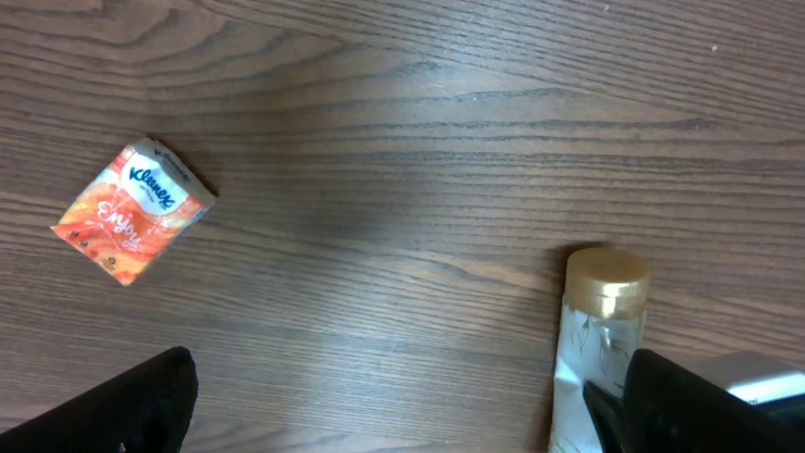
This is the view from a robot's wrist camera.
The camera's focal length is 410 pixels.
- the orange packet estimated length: 0.08 metres
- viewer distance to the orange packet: 0.23 metres
